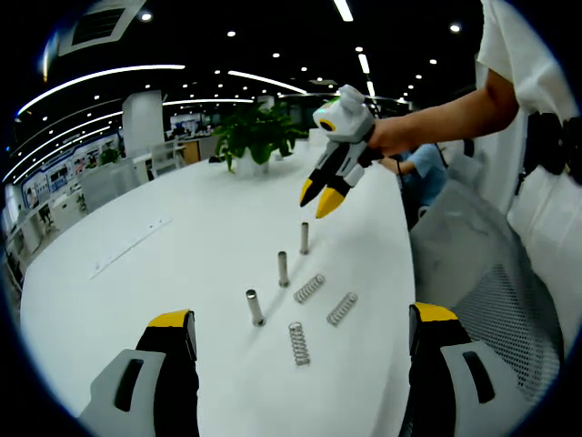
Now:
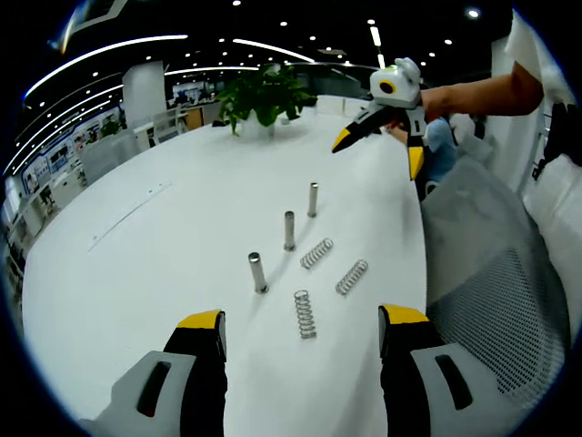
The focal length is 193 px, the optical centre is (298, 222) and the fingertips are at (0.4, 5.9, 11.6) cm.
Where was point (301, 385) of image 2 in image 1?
[296, 407]
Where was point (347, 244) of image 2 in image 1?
[338, 278]
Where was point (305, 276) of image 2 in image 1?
[298, 309]
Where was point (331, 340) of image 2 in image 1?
[323, 366]
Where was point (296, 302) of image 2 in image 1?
[291, 333]
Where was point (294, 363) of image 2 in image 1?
[289, 387]
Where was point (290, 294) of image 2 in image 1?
[285, 326]
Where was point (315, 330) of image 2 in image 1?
[309, 357]
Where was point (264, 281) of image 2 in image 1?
[261, 315]
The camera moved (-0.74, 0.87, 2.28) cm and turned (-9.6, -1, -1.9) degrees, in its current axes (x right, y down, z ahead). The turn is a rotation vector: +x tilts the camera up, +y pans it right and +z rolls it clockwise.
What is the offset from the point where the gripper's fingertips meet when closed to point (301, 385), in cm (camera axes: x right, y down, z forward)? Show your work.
In image 1: (296, 407)
Lens distortion: too large to triangulate
Estimated depth ≈ 13.0 cm
Right of the camera ≈ 0.2 cm
Down from the camera ≈ 15.0 cm
From the fingertips = (right, down, depth) − fingertips = (0.2, 15.0, 13.0) − (0.4, 5.9, 11.6) = (-0.2, 9.1, 1.4) cm
If I closed now, would that point be between the fingertips? no
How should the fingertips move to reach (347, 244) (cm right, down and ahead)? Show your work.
In image 1: (338, 278)
Lens distortion: small
Without the rotation = (338, 278) rotated by (9.6, 1, 1.9) degrees = (339, 246)
Disparity in x = 339 − 347 = -8 px, too small to triangulate
Estimated depth ≈ 27.4 cm
Right of the camera ≈ 7.2 cm
Down from the camera ≈ 3.2 cm
From the fingertips = (right, down, depth) − fingertips = (7.2, 3.2, 27.4) − (0.4, 5.9, 11.6) = (6.8, -2.7, 15.8) cm
If I closed now, would that point be between the fingertips? no
